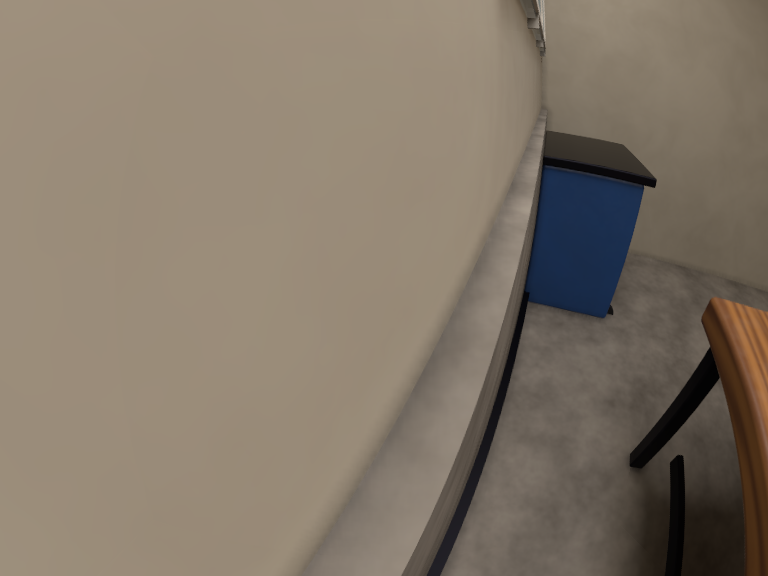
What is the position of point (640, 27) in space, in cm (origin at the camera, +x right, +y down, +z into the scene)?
(178.4, -181.2, 139.9)

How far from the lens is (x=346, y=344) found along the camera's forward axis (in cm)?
14.2

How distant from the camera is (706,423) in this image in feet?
3.466

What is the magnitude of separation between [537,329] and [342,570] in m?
1.844

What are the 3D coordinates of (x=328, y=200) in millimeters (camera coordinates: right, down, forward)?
(-18, -29, 110)

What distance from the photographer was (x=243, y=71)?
65 millimetres

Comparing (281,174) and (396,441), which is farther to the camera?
(396,441)

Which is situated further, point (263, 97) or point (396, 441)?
point (396, 441)

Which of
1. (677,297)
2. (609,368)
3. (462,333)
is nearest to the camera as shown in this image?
(462,333)

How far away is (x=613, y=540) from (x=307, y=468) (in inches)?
54.20

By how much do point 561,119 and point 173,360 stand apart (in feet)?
9.074

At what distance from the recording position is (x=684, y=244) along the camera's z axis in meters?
2.059

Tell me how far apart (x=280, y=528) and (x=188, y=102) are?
0.156m

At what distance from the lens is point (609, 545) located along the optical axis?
2.589 feet

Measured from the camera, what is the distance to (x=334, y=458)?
0.154 meters

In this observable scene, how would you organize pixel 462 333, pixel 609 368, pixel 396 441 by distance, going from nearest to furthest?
pixel 396 441
pixel 462 333
pixel 609 368

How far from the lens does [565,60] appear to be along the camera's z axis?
72.16 inches

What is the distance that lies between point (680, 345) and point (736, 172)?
1.556 metres

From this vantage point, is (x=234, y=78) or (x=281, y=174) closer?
(x=234, y=78)

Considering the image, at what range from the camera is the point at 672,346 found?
4.921 ft

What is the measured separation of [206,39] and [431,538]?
14.77 inches

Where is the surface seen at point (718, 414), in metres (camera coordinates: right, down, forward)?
(1.719, 0.650, 1.068)

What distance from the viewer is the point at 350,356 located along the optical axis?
148 millimetres
